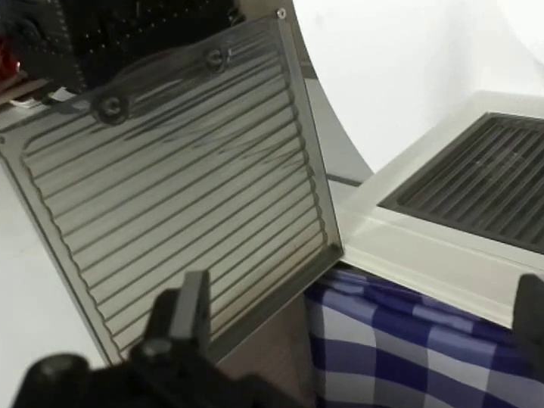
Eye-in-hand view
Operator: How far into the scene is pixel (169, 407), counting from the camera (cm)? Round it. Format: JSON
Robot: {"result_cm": 10}
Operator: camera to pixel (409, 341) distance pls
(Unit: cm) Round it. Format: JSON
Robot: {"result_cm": 42}
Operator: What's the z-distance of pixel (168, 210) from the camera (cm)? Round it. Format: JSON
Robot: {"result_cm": 34}
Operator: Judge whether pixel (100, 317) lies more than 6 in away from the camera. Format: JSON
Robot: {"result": true}
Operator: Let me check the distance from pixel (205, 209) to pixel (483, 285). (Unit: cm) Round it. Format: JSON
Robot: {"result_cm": 19}
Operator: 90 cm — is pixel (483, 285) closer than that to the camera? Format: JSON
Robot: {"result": true}
